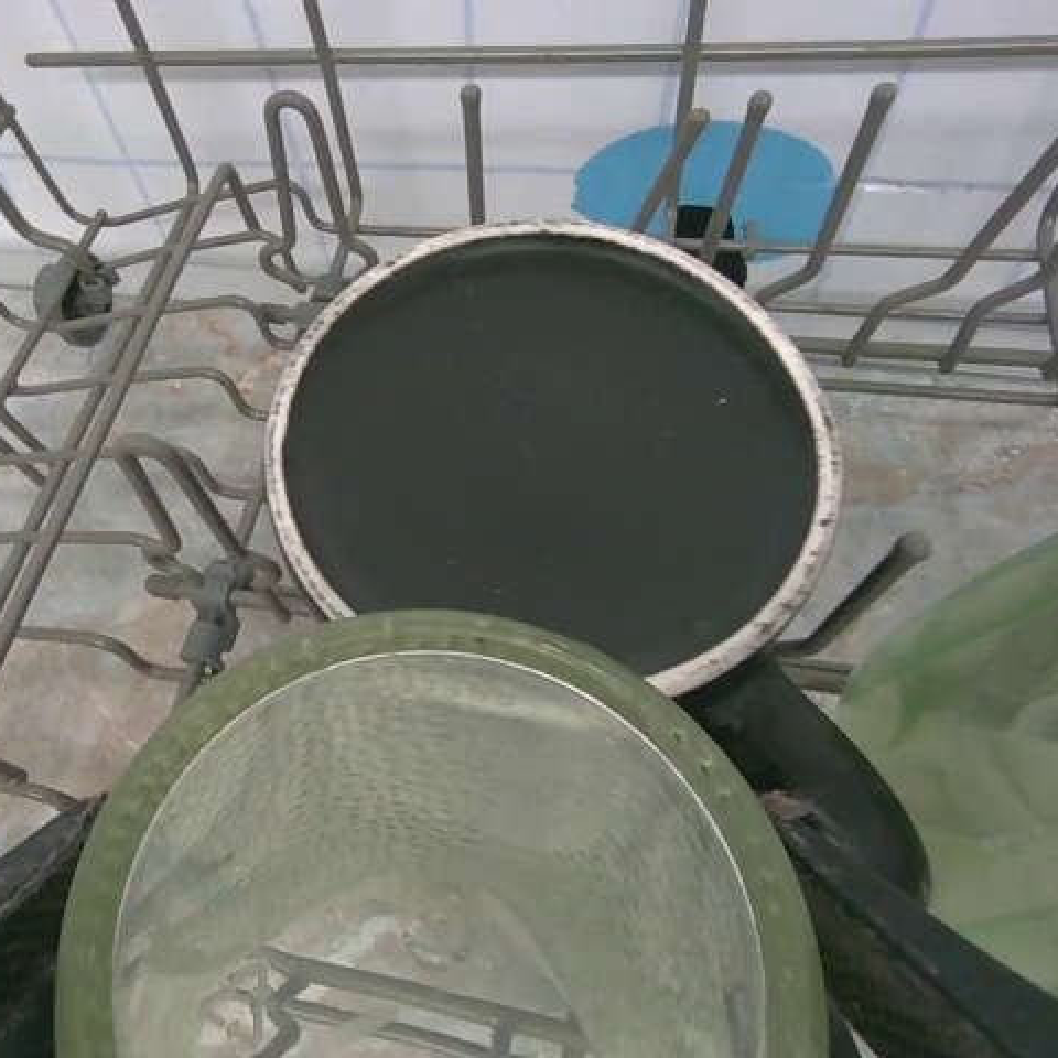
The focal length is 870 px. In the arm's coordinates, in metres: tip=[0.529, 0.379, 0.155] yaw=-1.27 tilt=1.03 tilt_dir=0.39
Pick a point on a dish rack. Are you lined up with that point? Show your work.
Dish rack: at (102, 303)
Going straight down, the gripper lands at: (421, 845)
Offset right in the picture: about -0.136 m
Offset up in the picture: about 0.227 m
Picture right, in the arm's axes = (cos(yaw), sin(yaw)) = (cos(-1.27), sin(-1.27)) = (0.296, -0.955)
Picture up, in the arm's axes = (-sin(yaw), cos(yaw)) = (0.955, 0.296)
Move = offset right * picture right + offset up * picture up = -0.136 * (0.296, -0.955) + 0.227 * (0.955, 0.296) = (0.177, 0.197) m
Target = tip + move = (0.529, 0.379) + (0.177, 0.197) = (0.706, 0.576) m
Length of the move = sqrt(0.177^2 + 0.197^2) = 0.265 m
Lined up (within 0.02 m)? 0.265 >= 0.02, so no
